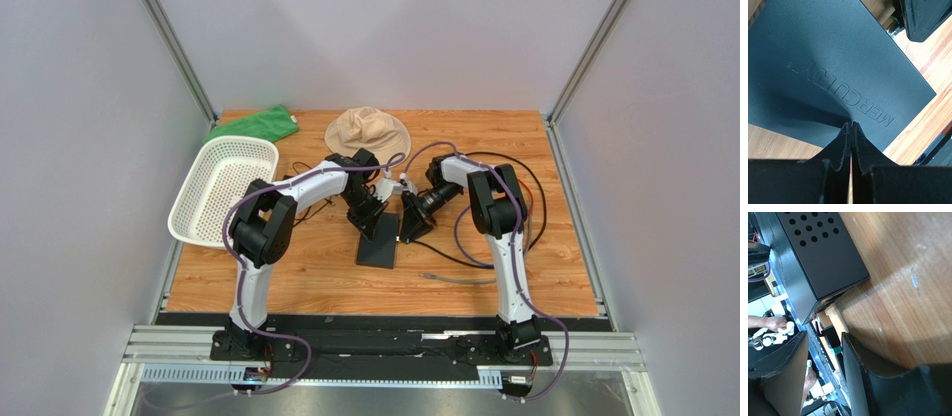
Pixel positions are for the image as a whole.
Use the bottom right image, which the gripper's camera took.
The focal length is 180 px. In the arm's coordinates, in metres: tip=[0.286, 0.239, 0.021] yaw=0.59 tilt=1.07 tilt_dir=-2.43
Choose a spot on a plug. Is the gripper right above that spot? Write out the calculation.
Plug: pixel (832, 338)
Spot straight below the gripper: (842, 326)
Offset right in the image ≈ 0.010 m (measured in the arm's xy plane; from this camera angle, the point appears left of the landing spot)
Offset up in the image ≈ 0.009 m (measured in the arm's xy plane; from this camera angle, the point appears below the landing spot)
Image right, in the arm's axes = (cos(yaw), sin(yaw)) = (cos(0.59), sin(0.59)) = (0.831, 0.556)
Image up, in the arm's axes = (-sin(yaw), cos(yaw)) = (-0.556, 0.831)
Move = offset right × image right + offset up × image up = 0.010 × (0.831, 0.556) + 0.009 × (-0.556, 0.831) = (0.003, 0.013) m
Target = tip + move = (0.286, 0.239) + (0.003, 0.013) = (0.289, 0.252) m
Distance to move = √(0.003² + 0.013²) = 0.013 m
Lined up (within 0.02 m)? 0.013 < 0.02, so yes
